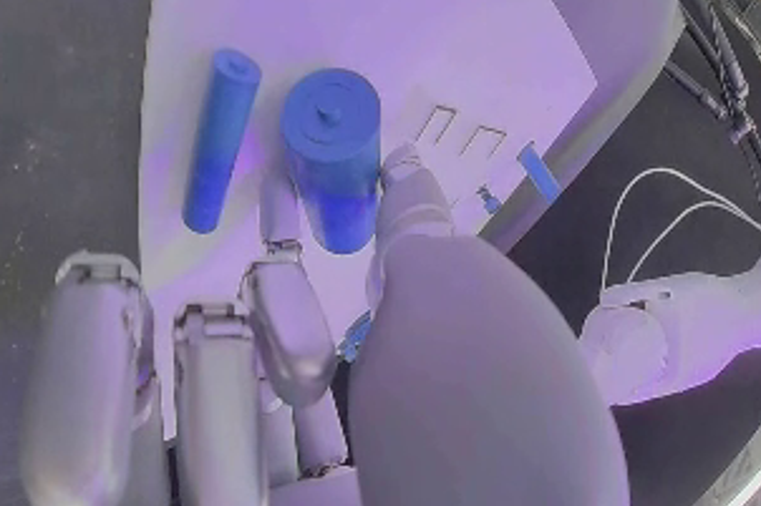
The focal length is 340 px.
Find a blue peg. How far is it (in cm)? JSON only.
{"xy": [223, 134], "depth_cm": 8.6}
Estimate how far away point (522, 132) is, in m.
0.246
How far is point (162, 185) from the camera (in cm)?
10.3
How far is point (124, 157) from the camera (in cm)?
9.2
